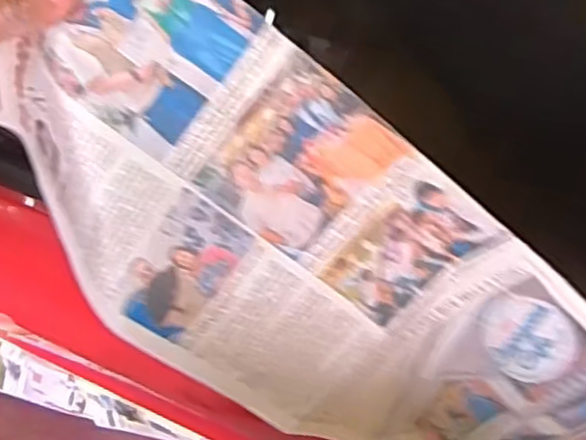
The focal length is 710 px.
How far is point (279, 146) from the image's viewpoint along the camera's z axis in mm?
311

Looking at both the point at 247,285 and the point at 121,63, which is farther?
the point at 247,285

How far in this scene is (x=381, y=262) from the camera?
0.334 m

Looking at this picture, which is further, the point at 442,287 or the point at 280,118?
the point at 442,287

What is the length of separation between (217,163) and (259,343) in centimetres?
9.1

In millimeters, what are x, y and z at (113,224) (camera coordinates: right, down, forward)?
(-81, 2, 313)

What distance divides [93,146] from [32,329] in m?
1.207

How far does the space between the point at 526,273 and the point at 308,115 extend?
0.380 ft

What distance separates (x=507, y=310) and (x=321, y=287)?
85mm

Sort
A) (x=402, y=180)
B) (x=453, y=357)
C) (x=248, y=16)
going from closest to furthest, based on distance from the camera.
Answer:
(x=248, y=16), (x=402, y=180), (x=453, y=357)

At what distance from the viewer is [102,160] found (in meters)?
0.308

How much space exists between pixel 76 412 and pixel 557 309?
1.284 m

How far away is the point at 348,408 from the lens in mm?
369

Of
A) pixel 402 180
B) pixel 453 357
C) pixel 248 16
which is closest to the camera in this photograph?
pixel 248 16

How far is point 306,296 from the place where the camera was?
1.110 feet

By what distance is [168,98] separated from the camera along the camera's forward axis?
12.12 inches

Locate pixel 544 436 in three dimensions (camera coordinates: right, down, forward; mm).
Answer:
(123, 107, 352)

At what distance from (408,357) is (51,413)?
1317 millimetres

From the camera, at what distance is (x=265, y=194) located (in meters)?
0.323

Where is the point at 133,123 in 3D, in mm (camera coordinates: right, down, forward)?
(-71, -43, 311)

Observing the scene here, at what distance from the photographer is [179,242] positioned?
1.053ft

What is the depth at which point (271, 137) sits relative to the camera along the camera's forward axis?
0.310 metres

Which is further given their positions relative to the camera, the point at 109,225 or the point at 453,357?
the point at 453,357
